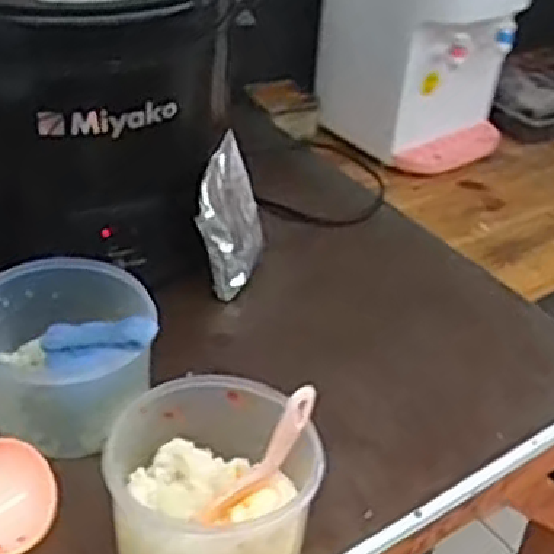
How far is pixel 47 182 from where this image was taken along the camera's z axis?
1094mm

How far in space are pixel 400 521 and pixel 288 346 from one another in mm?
265

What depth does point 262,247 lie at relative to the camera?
1204 mm

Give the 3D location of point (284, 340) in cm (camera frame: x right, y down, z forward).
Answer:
(0.9, 7.4, 110.1)

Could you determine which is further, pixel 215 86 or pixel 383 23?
pixel 383 23

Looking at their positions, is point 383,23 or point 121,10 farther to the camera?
point 383,23

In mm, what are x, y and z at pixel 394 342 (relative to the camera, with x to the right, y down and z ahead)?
(136, 75, 1095)

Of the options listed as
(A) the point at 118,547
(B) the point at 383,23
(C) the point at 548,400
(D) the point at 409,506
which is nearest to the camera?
(A) the point at 118,547

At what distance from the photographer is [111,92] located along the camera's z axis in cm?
104.8

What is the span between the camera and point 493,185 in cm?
155.5

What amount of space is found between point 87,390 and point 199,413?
109mm

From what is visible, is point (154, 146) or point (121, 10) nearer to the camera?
point (121, 10)

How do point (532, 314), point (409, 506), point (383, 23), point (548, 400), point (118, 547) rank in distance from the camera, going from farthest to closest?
point (383, 23) > point (532, 314) > point (548, 400) > point (409, 506) > point (118, 547)

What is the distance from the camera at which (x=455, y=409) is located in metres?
1.012

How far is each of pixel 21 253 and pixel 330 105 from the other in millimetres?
730

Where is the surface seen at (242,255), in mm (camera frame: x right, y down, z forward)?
(-42, -26, 1150)

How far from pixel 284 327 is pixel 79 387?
30.5cm

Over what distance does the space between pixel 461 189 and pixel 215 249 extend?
58.4cm

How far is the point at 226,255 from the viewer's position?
1.115 meters

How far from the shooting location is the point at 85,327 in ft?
3.122

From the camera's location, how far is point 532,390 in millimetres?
1031

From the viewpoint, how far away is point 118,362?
0.888 m

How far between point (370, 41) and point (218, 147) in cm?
50.1
